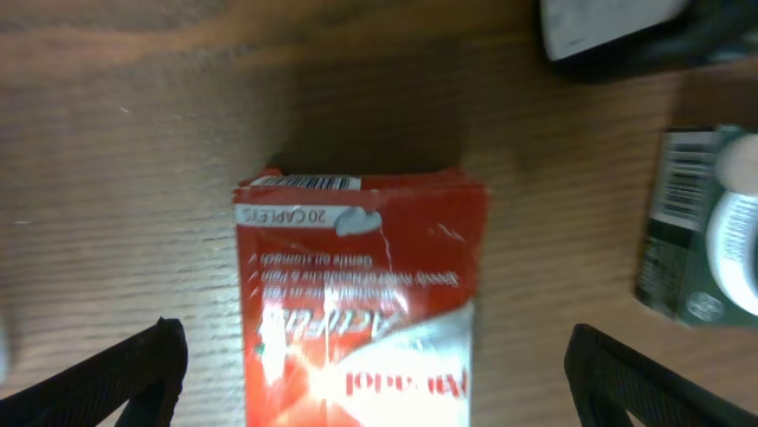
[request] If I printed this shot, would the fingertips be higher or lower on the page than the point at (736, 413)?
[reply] higher
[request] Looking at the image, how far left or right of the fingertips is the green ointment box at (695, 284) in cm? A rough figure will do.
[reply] right: 10 cm
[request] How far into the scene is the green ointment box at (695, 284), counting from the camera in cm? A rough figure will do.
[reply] 12 cm
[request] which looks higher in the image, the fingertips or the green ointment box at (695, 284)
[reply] the green ointment box at (695, 284)
